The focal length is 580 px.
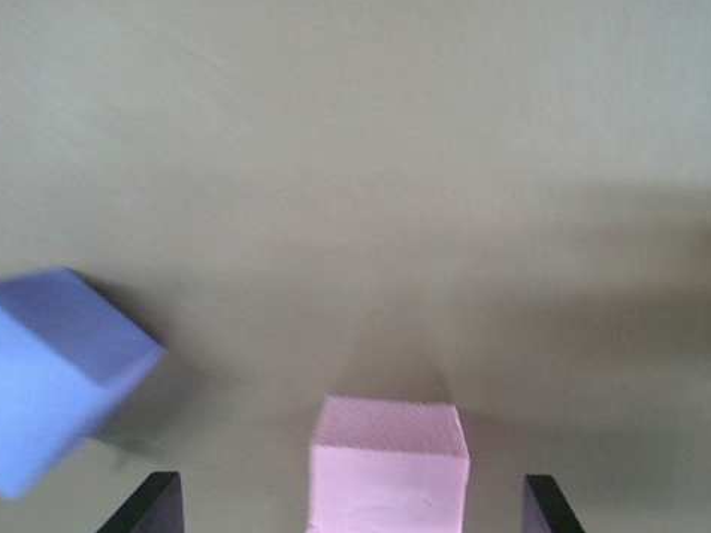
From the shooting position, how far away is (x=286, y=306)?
264 mm

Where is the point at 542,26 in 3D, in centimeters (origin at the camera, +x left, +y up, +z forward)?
(-7.8, 10.0, 24.0)

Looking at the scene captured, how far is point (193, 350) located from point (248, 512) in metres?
0.084

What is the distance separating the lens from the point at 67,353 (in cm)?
22.2

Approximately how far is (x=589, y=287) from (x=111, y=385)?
204 millimetres

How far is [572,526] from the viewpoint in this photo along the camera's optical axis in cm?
11.8

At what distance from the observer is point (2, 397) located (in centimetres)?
21.7

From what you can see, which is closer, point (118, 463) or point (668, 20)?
point (668, 20)

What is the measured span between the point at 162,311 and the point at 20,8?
14.1 centimetres

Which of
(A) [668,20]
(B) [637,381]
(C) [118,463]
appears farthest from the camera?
(C) [118,463]

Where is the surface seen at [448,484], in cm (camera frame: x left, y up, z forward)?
(-3.5, -8.1, 20.9)

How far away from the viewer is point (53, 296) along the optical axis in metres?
0.245

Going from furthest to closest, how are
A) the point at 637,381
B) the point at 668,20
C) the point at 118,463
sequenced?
the point at 118,463 > the point at 637,381 > the point at 668,20

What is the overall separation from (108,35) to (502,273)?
198mm

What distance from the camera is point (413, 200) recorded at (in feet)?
0.831

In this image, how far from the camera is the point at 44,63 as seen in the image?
25.8 cm

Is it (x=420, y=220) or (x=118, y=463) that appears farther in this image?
(x=118, y=463)

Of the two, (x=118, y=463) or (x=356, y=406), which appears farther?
(x=118, y=463)

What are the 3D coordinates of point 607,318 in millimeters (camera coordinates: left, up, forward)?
(-114, -24, 254)

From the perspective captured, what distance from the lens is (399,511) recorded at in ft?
0.695

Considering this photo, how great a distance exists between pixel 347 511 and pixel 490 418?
0.284ft

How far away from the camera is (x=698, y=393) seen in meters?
0.255

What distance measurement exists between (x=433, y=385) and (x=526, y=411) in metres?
0.045
